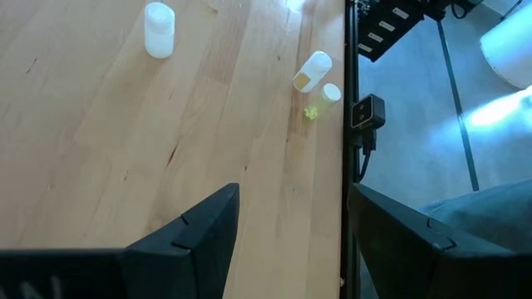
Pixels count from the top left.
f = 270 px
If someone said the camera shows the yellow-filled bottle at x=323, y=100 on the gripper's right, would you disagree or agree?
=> agree
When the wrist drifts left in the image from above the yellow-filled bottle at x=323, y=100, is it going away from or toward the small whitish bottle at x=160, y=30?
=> toward
